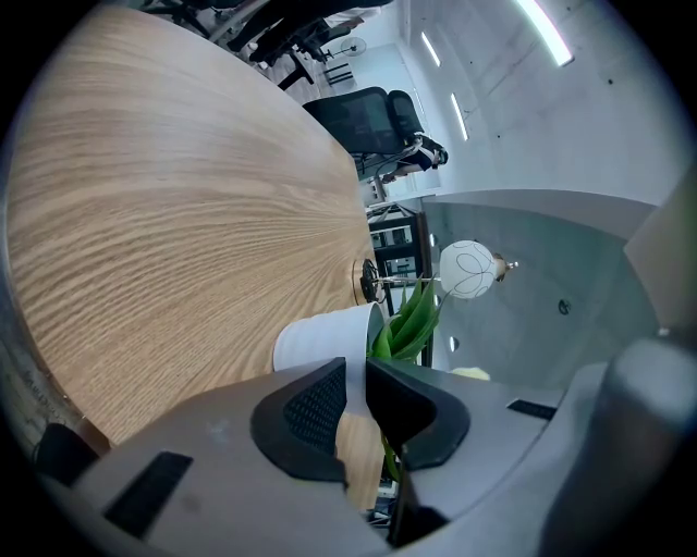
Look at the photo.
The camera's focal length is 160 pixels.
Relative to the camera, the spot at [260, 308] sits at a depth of 140 millimetres.
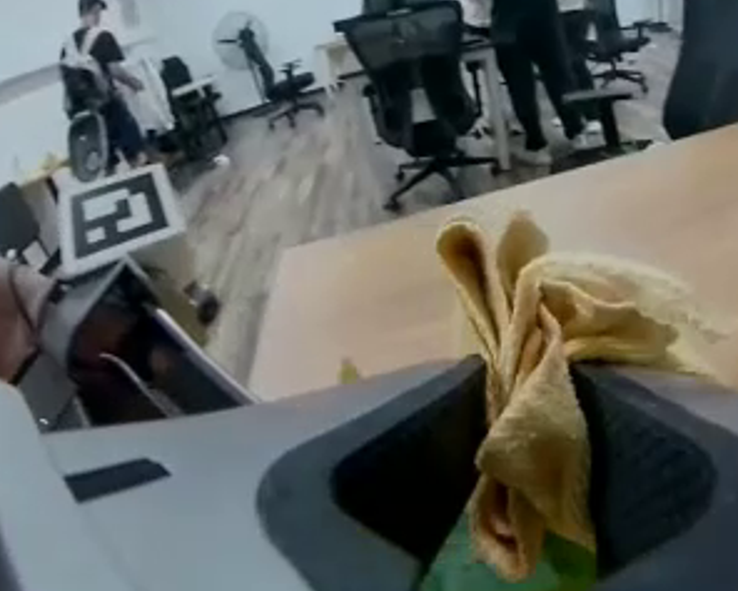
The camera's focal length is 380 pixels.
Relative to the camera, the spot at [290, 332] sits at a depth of 420 millimetres.
